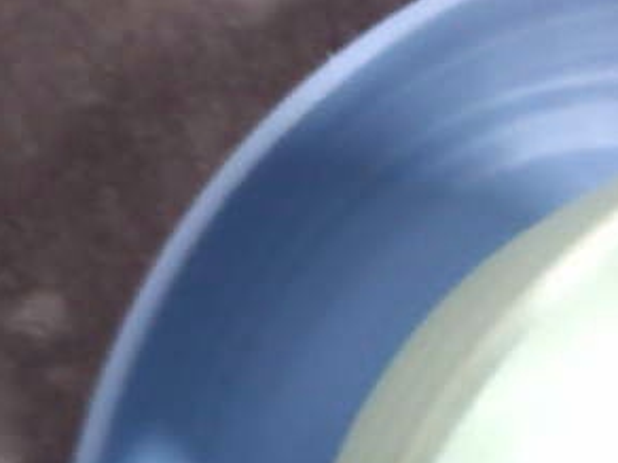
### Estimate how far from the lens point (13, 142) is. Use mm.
It's 153 millimetres away.

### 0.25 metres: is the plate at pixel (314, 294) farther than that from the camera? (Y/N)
N

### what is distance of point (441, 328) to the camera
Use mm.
It's about 104 millimetres away.

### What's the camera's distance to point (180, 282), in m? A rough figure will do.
0.14 metres from the camera.

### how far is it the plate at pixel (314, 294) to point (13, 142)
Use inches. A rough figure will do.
That's roughly 2 inches.

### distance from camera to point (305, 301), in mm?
It's roughly 156 millimetres from the lens.

